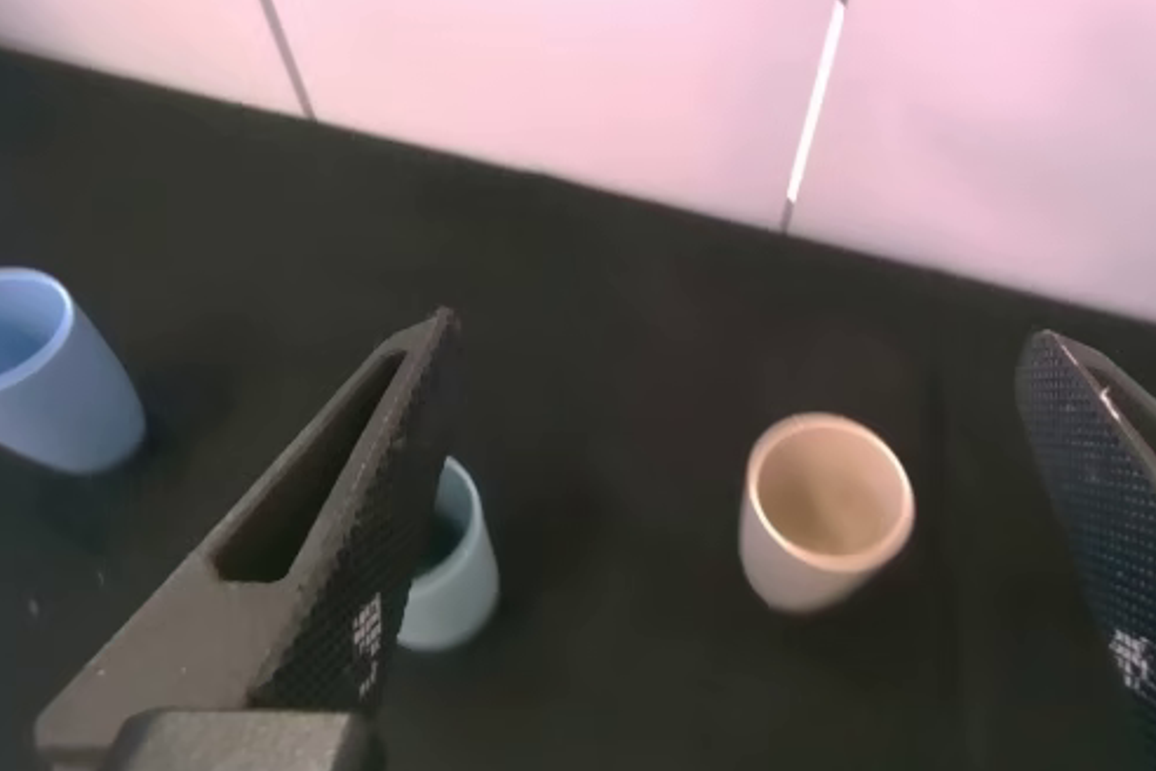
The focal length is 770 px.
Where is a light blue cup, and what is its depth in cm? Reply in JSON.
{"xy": [38, 389], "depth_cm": 37.3}
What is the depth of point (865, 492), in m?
0.405
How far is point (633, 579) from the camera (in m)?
0.438
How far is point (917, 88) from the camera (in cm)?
49.8
